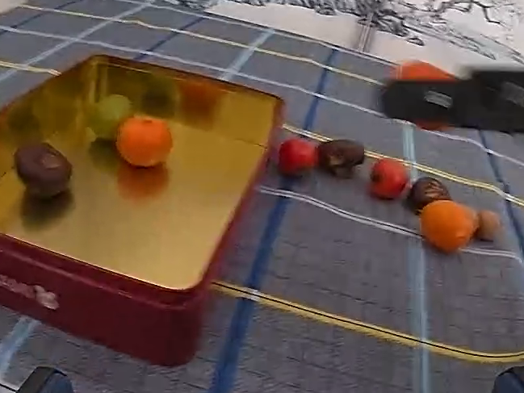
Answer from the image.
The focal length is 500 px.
> In a frame centered on the dark fruit near <42, 169> with image x pointing right, is the x coordinate of the small red fruit near <387, 172> negative or positive?
positive
> To push the dark fruit near <42, 169> toward the orange fruit near <145, 143>, should I put my hand on the right or left side of the dark fruit near <42, 169>, as seen from the camera?
left
> To narrow the gap between the orange fruit near <145, 143> and the small red fruit near <387, 172> by nudging only the small red fruit near <387, 172>, which side of the small red fruit near <387, 172> do you touch, left or right, in the camera's view?
right
